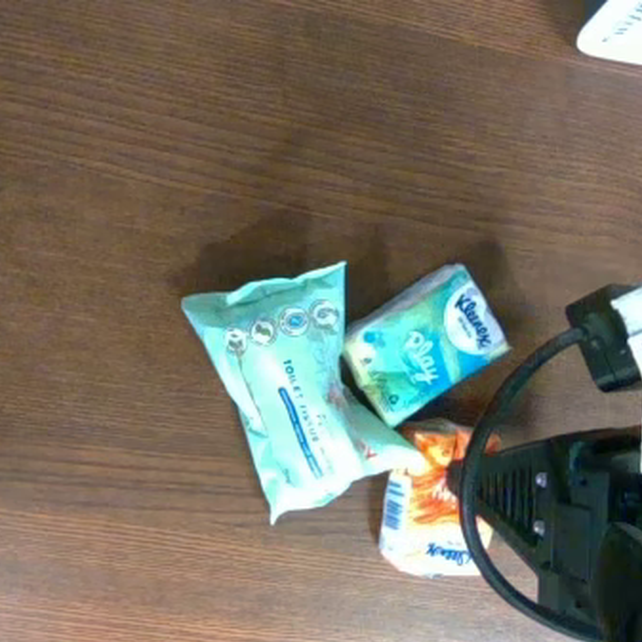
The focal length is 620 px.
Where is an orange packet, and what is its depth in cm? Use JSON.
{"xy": [425, 551], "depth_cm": 31.7}
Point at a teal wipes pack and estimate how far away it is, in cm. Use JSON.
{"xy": [267, 326], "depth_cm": 29.3}
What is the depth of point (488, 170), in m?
0.336
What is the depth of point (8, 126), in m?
0.307
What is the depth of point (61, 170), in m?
0.311
